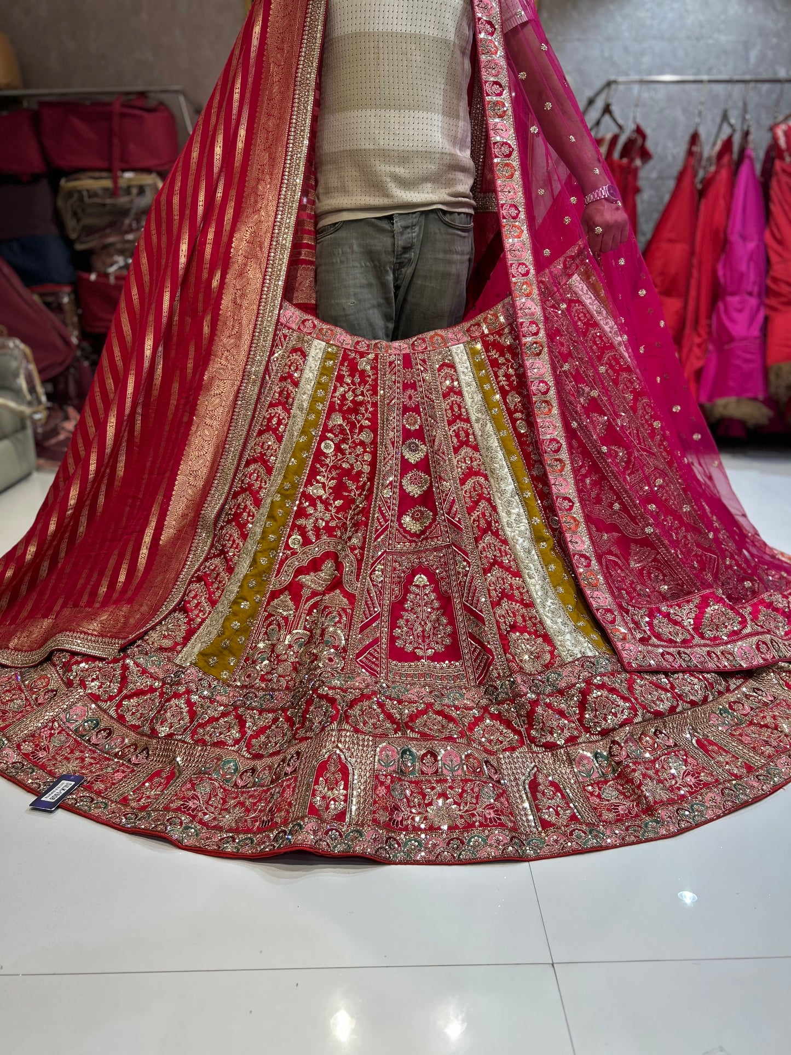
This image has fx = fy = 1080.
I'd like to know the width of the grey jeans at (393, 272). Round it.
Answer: 0.4m
